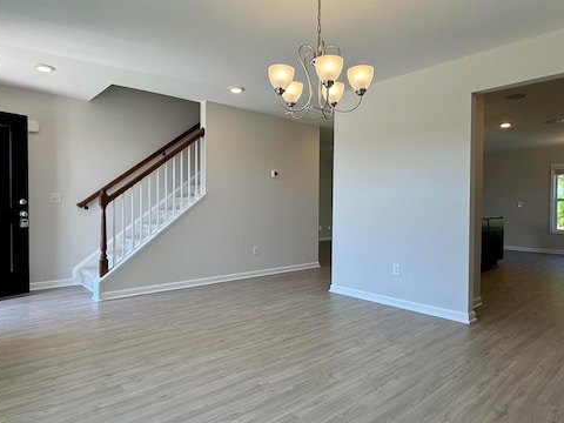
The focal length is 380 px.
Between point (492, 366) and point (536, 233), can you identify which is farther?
point (536, 233)

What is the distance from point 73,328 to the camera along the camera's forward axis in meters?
3.23

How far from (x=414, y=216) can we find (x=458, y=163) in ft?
2.18

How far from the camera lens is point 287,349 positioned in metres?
2.82

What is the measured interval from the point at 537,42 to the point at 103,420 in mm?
3938

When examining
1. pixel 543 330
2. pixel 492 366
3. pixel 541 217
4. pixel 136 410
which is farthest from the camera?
pixel 541 217

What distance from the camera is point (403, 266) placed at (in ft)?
12.9

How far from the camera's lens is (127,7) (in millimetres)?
2556

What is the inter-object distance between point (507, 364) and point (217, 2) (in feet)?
10.2

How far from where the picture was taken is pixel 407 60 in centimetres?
350

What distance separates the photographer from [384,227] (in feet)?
13.4

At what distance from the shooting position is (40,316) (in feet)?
11.7

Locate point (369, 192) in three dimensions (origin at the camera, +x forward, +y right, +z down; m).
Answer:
(4.22, 0.98, -0.22)

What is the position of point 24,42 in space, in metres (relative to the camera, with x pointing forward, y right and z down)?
(3.17, -2.16, -1.41)

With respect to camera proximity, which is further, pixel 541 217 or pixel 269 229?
pixel 541 217

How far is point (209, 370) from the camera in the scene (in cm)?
245

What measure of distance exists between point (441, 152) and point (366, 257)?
1.40m

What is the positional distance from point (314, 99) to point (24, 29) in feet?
10.3

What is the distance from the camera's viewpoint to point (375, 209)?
4168mm

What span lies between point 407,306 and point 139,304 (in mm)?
2805

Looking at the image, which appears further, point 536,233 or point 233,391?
point 536,233

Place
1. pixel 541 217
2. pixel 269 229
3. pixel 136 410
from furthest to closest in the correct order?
pixel 541 217 → pixel 269 229 → pixel 136 410

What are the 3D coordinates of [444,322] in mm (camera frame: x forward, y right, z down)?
(3464, 1498, 1022)
